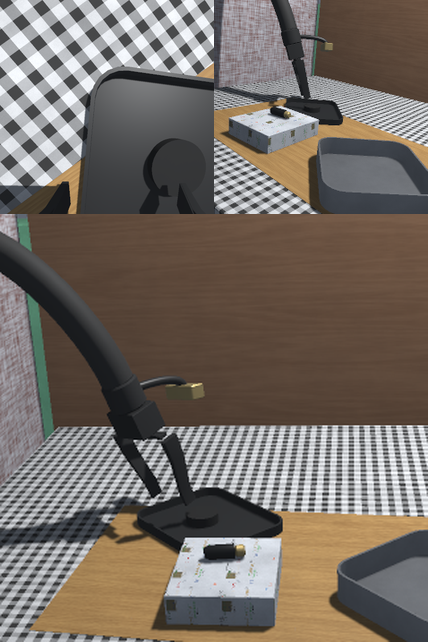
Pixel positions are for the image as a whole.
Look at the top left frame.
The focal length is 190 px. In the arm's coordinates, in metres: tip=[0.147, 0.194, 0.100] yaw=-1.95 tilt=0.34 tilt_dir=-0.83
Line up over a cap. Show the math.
Cap: at (176, 165)
Where the gripper would land: (119, 181)
Gap right in the image ≈ 0.049 m
Gap up in the image ≈ 0.018 m
Image right, in the arm's axes = (cos(yaw), sin(yaw)) = (cos(-1.95), sin(-1.95)) = (-0.370, -0.929)
Image up, in the arm's axes = (-sin(yaw), cos(yaw)) = (0.929, -0.370)
Move = gap right * image right + gap up * image up = 0.049 * (-0.370, -0.929) + 0.018 * (0.929, -0.370) = (-0.001, -0.052) m
Goal = tip + move = (0.147, 0.194) + (-0.001, -0.052) = (0.146, 0.142) m
Length of the move = sqrt((-0.001)^2 + (-0.052)^2) = 0.052 m
Already lined up (within 0.02 m)? 0.052 >= 0.02, so no
